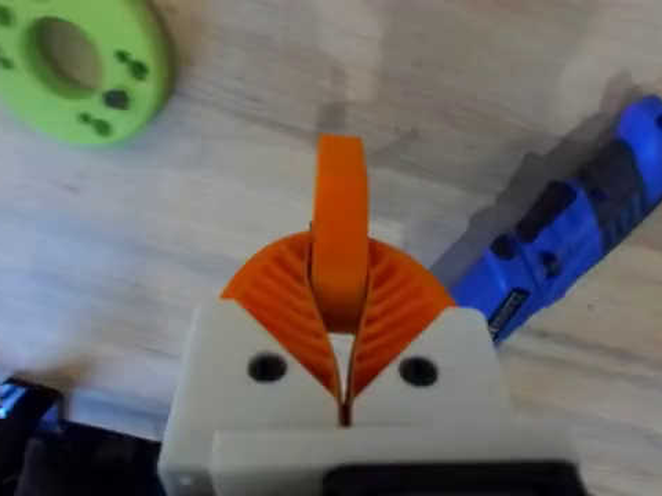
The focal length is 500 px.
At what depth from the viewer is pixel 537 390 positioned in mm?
388

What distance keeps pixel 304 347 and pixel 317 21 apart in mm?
169

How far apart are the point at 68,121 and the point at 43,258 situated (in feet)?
0.392

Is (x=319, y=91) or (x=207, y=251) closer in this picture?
(x=319, y=91)

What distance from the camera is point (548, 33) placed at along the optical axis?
245 mm

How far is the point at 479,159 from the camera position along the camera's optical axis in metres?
0.284

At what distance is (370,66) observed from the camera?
257 mm

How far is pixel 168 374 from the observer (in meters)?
0.393

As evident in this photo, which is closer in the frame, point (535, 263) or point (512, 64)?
point (512, 64)

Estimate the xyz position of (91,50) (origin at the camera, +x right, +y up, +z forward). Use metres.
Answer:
(-0.120, 0.100, 0.251)

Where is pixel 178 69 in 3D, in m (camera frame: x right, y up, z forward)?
(-0.079, 0.093, 0.260)

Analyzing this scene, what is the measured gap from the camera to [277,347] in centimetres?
14.7

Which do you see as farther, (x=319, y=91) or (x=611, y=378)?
(x=611, y=378)

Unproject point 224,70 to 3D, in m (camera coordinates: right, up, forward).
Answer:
(-0.056, 0.092, 0.260)

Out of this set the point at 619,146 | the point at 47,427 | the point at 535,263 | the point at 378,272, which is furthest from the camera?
the point at 47,427

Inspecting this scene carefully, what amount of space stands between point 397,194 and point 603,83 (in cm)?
12.1

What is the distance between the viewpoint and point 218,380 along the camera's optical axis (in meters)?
0.136

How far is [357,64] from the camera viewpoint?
0.256 meters

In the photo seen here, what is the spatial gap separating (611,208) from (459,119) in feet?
0.296

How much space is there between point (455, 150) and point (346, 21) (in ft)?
0.301

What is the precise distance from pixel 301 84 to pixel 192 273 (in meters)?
0.148

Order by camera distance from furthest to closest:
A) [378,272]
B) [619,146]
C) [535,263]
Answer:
[535,263]
[619,146]
[378,272]

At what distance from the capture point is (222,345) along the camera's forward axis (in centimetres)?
14.7
